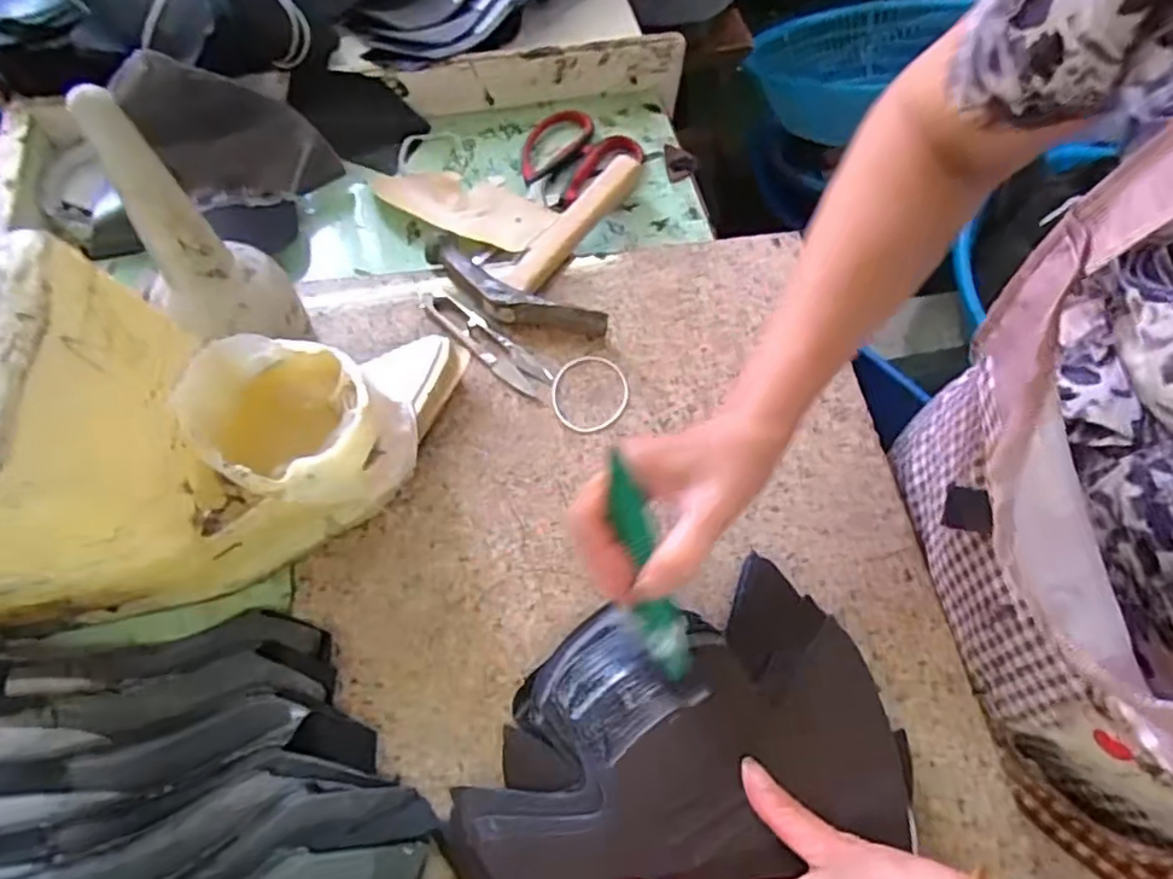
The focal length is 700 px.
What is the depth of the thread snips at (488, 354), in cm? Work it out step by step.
Edges: (423, 296), (548, 392)
Real span ≈ 11.1 cm
Apparent span = sqrt((548 - 423)^2 + (392 - 296)^2) = 158 px
Distance from the camera = focal length * real span / apparent span = 700 * 11.1 / 158 = 49.2 cm
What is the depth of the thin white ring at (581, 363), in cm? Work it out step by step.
Edges: (549, 395), (630, 395)
Real span ≈ 5.6 cm
Apparent span = 630 - 549 = 81 px
Distance from the camera = focal length * real span / apparent span = 700 * 5.6 / 81 = 48.4 cm
